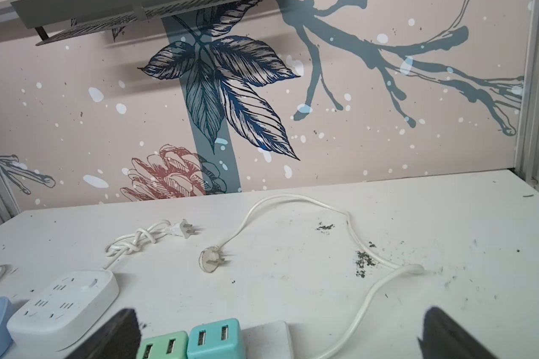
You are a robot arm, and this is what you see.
From the camera's view, does the teal plug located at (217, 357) add to the count of things on the gripper's right side? No.
Would sliding the white power strip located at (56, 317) a little leftward in the image bring it nearer to the teal plug? No.
Does the right side of the frame lie nearer to the white power strip than the left side does? No.
